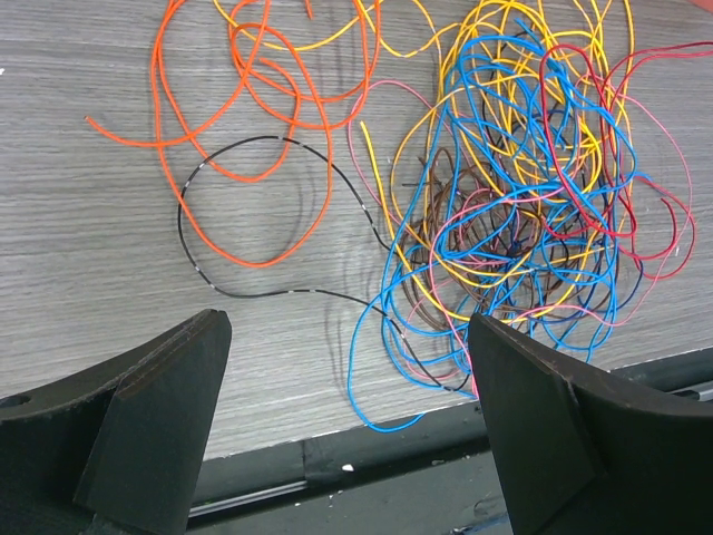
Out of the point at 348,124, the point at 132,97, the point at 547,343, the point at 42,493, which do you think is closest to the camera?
the point at 42,493

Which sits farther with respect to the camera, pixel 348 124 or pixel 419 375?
pixel 419 375

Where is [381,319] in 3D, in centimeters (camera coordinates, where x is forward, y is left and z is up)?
(28.7, -1.6, -3.2)

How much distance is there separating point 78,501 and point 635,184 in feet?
1.337

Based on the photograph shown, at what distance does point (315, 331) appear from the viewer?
273 millimetres

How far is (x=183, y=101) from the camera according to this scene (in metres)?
0.232

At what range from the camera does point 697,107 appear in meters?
0.368

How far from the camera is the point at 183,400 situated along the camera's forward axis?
0.109 m

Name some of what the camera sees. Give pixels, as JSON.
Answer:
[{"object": "orange cable", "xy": [251, 262]}, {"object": "black cable", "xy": [265, 137]}]

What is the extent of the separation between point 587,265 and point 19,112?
37.5 cm

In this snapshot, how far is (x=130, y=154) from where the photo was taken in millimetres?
226

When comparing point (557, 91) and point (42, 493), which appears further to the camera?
point (557, 91)

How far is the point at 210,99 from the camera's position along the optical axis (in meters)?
0.236

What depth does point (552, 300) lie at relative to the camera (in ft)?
1.098

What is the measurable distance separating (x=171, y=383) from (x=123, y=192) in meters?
0.163

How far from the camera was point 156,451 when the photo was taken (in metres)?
0.095

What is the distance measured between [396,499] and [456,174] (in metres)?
0.228

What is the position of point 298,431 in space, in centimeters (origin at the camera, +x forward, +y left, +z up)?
(27.6, 3.8, -10.2)
